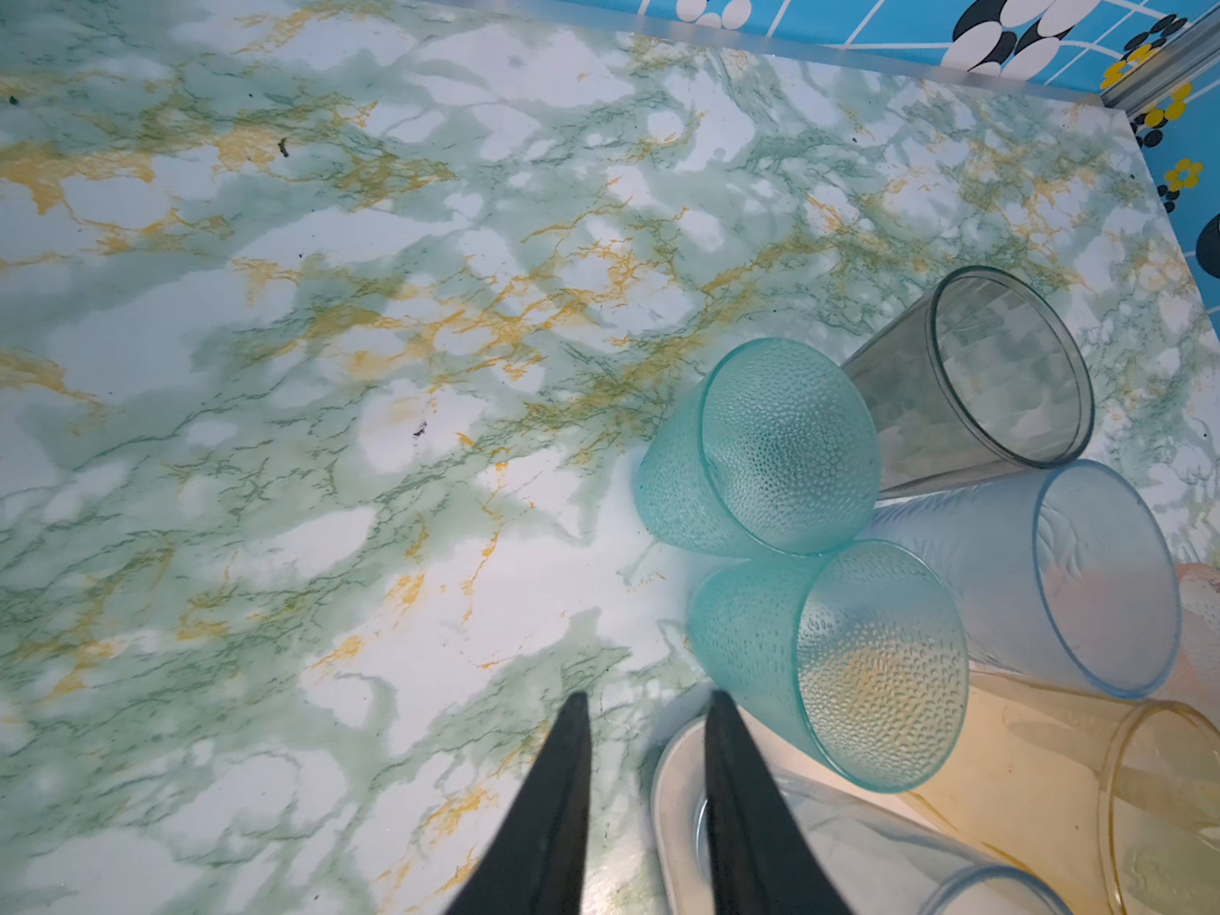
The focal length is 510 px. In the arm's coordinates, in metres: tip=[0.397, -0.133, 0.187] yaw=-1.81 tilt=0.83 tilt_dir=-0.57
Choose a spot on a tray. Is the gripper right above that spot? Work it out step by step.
Tray: at (675, 793)
Going straight down, the gripper lands at: (521, 643)
Gap right in the image ≈ 0.078 m
Gap up in the image ≈ -0.067 m
Image right, in the arm's axes = (cos(yaw), sin(yaw)) = (cos(-1.81), sin(-1.81)) = (-0.237, -0.972)
Image up, in the arm's axes = (-sin(yaw), cos(yaw)) = (0.972, -0.237)
Move = gap right × image right + gap up × image up = 0.078 × (-0.237, -0.972) + (-0.067) × (0.972, -0.237) = (-0.084, -0.060) m
Goal = tip + move = (0.397, -0.133) + (-0.084, -0.060) = (0.313, -0.193) m
Distance to move = √((-0.084)² + (-0.060)²) = 0.103 m
Lined up (within 0.02 m)? 0.103 ≥ 0.02, so no
